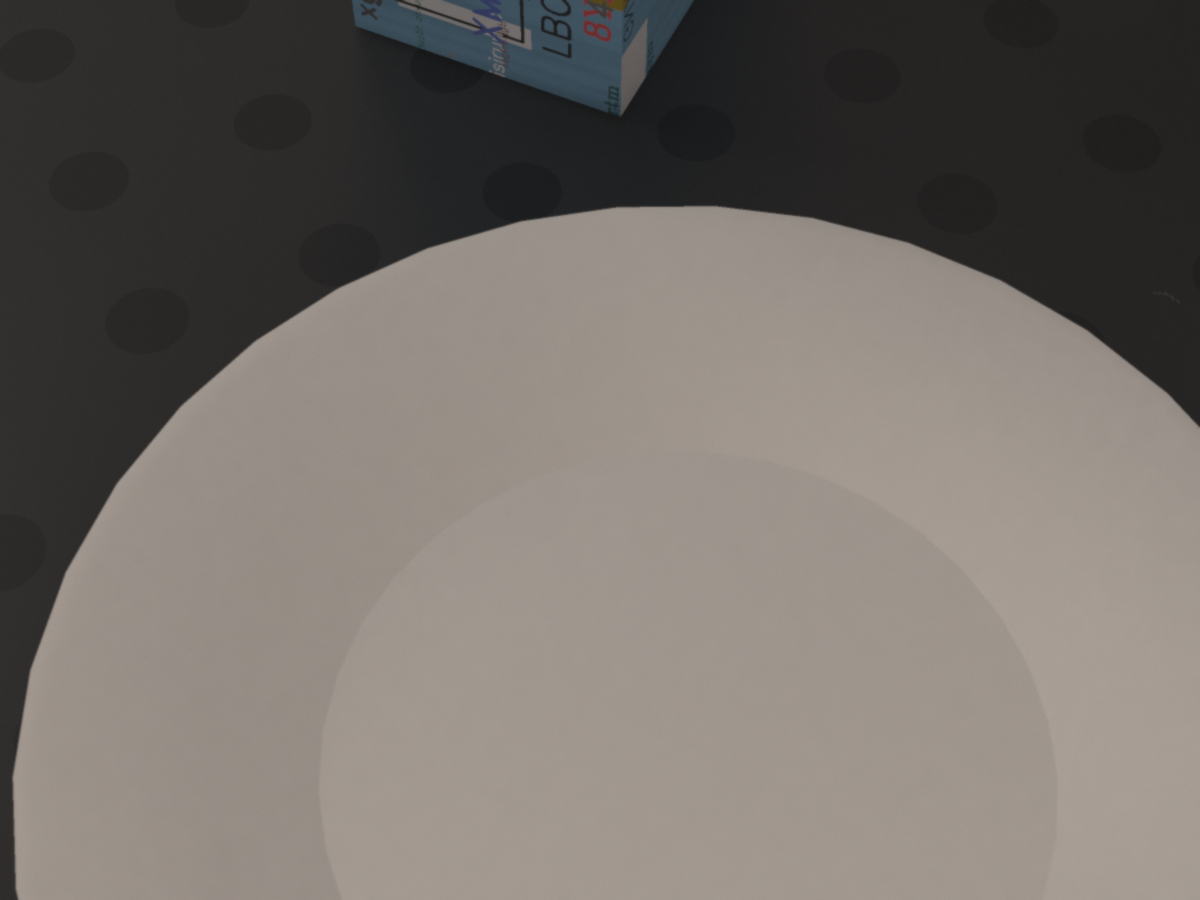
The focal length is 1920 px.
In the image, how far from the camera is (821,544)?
13.91 inches

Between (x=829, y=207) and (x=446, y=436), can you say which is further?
(x=829, y=207)

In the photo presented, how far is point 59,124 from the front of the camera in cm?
41.7

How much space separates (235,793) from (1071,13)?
0.26m

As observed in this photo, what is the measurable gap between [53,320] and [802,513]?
6.11 inches

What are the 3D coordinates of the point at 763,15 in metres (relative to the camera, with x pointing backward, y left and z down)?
(-0.437, -0.037, -0.099)

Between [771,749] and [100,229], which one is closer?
[771,749]

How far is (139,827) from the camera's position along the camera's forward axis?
310 mm

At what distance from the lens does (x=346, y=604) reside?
34.4cm

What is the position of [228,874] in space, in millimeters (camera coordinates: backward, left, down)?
(-311, 60, 69)

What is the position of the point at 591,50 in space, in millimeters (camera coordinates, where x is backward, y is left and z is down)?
(-405, 2, -84)

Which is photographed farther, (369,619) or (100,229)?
(100,229)

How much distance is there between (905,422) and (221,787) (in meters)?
0.14

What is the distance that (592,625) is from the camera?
343mm

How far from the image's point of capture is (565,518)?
35.6 cm

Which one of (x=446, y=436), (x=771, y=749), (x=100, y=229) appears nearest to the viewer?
(x=771, y=749)

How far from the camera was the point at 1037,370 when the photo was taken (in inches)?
14.15

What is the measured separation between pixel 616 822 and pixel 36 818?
94 millimetres

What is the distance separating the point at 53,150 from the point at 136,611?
12.9 cm

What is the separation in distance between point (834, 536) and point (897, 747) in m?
0.04

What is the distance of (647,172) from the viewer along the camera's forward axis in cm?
41.0

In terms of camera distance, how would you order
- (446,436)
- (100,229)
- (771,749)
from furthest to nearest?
1. (100,229)
2. (446,436)
3. (771,749)

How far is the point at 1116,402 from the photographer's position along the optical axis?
0.35 m
